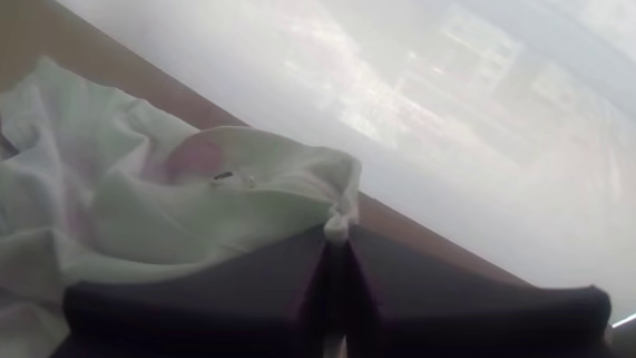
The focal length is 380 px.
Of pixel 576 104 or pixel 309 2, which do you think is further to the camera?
pixel 309 2

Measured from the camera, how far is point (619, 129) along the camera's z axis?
418mm

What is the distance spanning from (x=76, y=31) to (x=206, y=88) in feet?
1.194

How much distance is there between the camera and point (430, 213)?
2.398ft

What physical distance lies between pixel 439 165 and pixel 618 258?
0.405m

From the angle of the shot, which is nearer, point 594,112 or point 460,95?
point 594,112

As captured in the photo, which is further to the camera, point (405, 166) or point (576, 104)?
point (405, 166)

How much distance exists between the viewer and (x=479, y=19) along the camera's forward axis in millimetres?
438

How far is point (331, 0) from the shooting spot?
0.528 m

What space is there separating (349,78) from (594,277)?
0.627 meters

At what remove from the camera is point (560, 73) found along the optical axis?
422 millimetres

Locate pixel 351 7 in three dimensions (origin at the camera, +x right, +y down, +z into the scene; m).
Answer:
(0.048, -0.250, 0.520)

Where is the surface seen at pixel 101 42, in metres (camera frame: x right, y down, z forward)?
(-0.314, -0.184, 0.461)

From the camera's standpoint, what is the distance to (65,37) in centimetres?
45.3

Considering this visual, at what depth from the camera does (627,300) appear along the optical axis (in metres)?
0.588

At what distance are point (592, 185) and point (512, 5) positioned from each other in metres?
0.318

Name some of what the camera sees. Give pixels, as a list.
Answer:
- shirt (105, 202)

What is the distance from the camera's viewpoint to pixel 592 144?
0.458 meters
